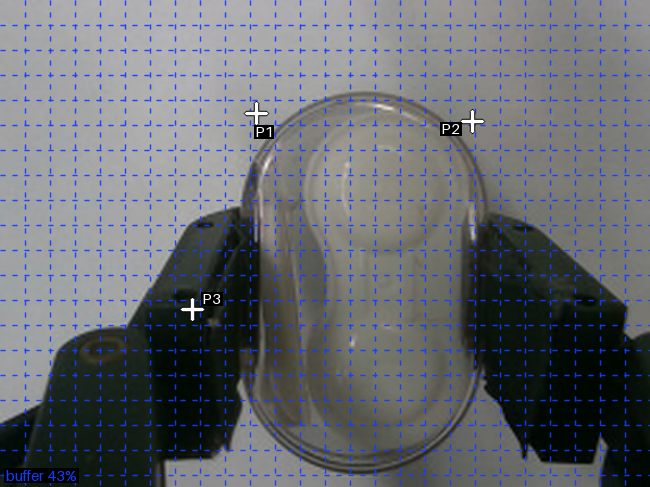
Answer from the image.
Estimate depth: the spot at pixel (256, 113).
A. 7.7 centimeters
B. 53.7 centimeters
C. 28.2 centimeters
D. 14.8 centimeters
D.
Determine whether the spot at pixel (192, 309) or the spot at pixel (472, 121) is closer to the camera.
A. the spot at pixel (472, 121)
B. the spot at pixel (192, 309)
B.
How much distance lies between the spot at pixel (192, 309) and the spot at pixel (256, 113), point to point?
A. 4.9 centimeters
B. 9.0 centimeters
B.
